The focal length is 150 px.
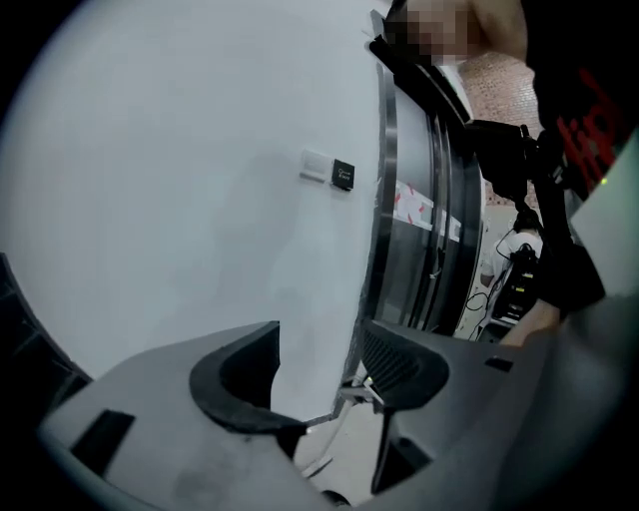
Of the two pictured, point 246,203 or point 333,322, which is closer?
point 246,203

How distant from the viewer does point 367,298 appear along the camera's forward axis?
0.54m

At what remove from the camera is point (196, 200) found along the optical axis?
27.9cm

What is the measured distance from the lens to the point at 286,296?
1.379 feet

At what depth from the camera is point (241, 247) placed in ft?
1.13

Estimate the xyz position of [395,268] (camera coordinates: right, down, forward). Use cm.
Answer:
(46.3, 10.2, 87.3)

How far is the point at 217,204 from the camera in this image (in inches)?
11.97

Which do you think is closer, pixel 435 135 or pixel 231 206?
pixel 231 206

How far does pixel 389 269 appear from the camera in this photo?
844 mm

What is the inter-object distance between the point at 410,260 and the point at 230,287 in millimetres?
1043

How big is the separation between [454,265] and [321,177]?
1853 mm

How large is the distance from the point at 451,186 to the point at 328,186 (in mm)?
1476

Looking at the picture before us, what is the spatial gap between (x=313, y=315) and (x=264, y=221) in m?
0.33

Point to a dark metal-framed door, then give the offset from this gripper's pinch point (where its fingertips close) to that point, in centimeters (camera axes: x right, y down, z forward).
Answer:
[420, 230], offset (70.7, -21.5, 85.1)

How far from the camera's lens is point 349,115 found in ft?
1.39

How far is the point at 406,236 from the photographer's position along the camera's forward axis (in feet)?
2.91

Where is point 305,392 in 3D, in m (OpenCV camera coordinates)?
(-0.070, 0.617, 0.518)

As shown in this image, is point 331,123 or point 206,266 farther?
point 331,123
